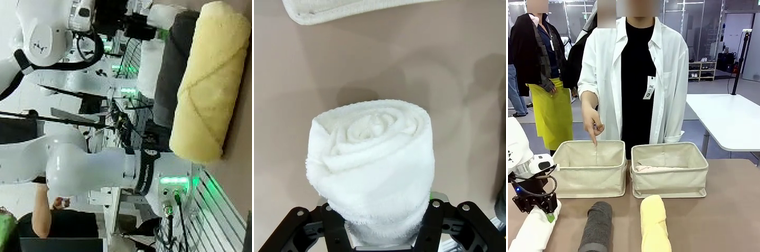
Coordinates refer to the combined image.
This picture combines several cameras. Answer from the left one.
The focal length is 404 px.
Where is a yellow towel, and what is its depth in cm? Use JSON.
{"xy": [212, 78], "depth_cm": 54.4}
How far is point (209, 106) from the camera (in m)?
0.55
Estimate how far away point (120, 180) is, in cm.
109.8
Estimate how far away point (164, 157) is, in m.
1.11
